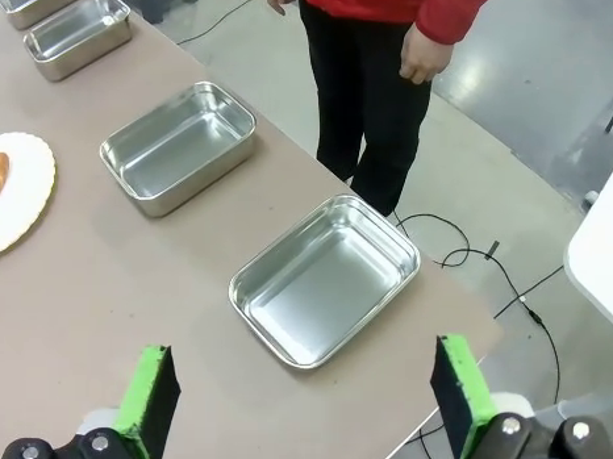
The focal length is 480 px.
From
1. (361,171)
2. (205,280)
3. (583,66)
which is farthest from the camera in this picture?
(583,66)

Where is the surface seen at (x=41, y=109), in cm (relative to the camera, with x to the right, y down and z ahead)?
(-43.0, -19.5, 67.5)

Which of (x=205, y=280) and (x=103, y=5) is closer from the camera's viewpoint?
(x=205, y=280)

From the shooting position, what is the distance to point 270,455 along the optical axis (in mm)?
444

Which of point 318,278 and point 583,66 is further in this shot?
point 583,66

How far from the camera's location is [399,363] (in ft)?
1.62

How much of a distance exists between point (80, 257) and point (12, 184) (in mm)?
178

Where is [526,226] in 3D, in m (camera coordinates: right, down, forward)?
(0.810, -0.007, 1.624)

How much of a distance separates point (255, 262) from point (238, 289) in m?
0.03

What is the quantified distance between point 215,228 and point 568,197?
1.62 meters

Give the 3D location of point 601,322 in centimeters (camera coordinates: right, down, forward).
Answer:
(104.0, 32.9, 143.0)

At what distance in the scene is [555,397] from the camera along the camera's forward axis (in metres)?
1.31

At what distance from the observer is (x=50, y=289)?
52.3 cm

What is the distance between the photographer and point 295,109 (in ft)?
6.25

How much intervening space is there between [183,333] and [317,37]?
0.80 meters

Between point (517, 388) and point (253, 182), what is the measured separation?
1.17 metres

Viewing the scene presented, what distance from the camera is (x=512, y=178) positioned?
5.705 feet

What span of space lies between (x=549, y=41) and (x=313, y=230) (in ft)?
7.68

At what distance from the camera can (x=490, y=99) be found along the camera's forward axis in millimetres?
1953

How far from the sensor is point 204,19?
2.23 metres

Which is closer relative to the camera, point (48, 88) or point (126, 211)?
point (126, 211)

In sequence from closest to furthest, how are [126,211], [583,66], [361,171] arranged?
[126,211], [361,171], [583,66]

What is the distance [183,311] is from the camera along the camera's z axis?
0.52 meters
